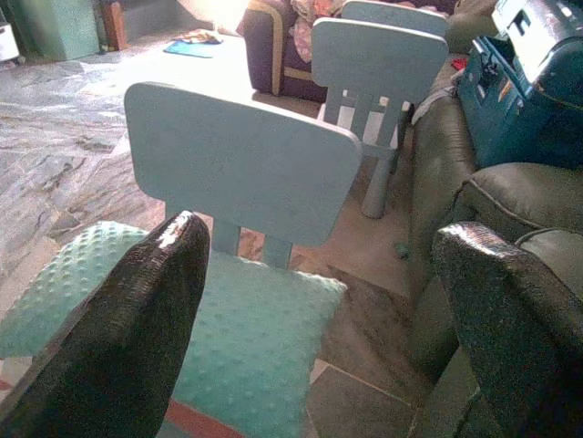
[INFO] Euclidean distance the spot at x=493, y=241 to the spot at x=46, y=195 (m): 1.528
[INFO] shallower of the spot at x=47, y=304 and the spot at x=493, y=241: spot at x=493, y=241
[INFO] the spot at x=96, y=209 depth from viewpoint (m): 1.279
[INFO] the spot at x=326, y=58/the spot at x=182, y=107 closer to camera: spot at x=182, y=107
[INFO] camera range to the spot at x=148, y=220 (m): 1.266
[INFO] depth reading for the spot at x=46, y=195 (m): 1.308
